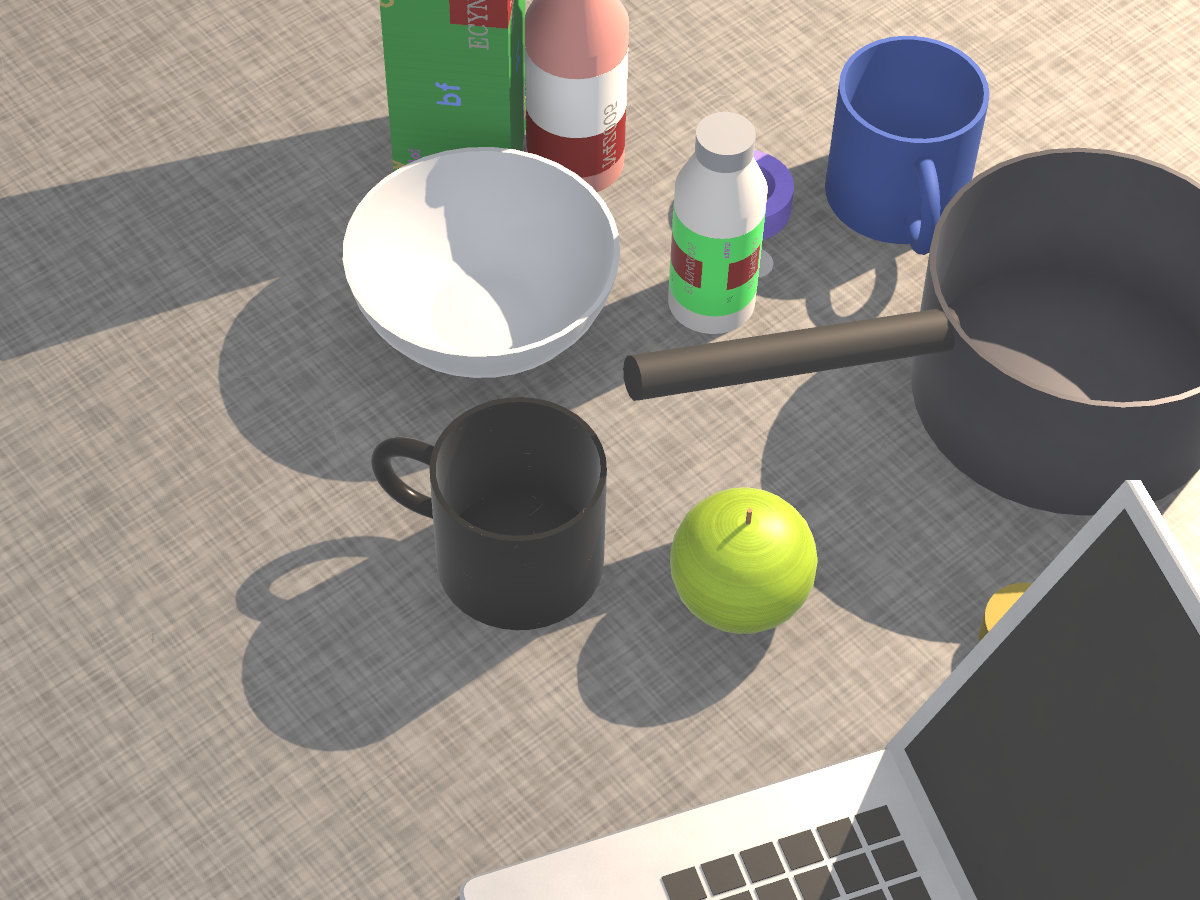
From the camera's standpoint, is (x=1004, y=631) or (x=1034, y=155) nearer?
(x=1004, y=631)

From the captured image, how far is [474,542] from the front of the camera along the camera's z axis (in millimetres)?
1071

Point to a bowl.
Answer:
(481, 260)

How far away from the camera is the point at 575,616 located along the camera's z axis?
44.48 inches

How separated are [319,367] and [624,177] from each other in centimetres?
21.5

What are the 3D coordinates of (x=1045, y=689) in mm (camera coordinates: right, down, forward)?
(193, 104, 989)

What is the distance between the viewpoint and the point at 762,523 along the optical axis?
108.5 cm

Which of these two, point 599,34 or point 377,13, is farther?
point 377,13

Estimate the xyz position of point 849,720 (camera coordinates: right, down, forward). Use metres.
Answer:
(0.120, 0.130, 1.098)

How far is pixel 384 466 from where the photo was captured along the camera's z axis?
1.12 m

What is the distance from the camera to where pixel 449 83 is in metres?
1.22

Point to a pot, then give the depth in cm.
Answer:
(1046, 307), 124.7 cm

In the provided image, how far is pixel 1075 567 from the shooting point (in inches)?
38.39

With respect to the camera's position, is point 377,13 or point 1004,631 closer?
point 1004,631

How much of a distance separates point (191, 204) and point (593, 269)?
0.24 metres

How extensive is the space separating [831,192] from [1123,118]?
0.19 metres

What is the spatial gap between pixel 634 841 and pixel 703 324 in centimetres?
31.2

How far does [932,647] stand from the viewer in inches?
44.20

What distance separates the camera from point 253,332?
123.3 cm
